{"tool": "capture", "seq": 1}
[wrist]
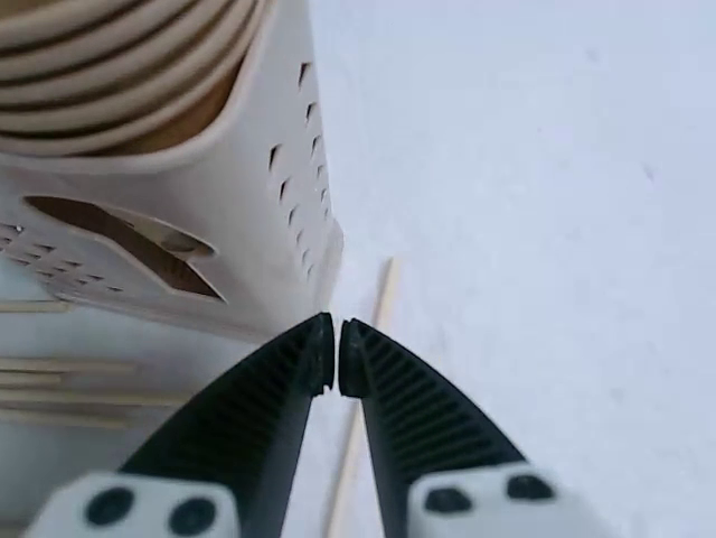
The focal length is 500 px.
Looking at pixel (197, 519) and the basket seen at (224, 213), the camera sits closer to pixel (197, 519).
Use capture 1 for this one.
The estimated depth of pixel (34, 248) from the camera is 0.176 m.
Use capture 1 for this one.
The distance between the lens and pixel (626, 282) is 0.245 m.
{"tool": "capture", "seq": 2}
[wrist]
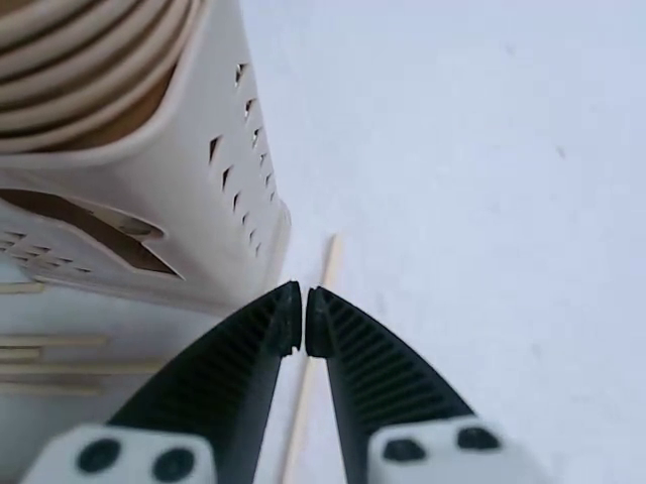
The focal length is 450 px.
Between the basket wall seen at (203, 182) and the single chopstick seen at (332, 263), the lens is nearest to the basket wall.
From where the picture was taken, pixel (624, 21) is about 0.303 m away.
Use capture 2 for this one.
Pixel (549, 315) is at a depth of 0.234 m.
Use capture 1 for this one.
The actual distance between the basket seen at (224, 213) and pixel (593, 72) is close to 0.259 m.
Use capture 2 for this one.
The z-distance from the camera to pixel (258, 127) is 0.164 m.
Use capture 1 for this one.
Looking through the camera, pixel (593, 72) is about 0.292 m away.
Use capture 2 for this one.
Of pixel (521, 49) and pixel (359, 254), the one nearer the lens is pixel (359, 254).
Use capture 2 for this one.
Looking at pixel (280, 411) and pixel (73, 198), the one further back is pixel (280, 411).
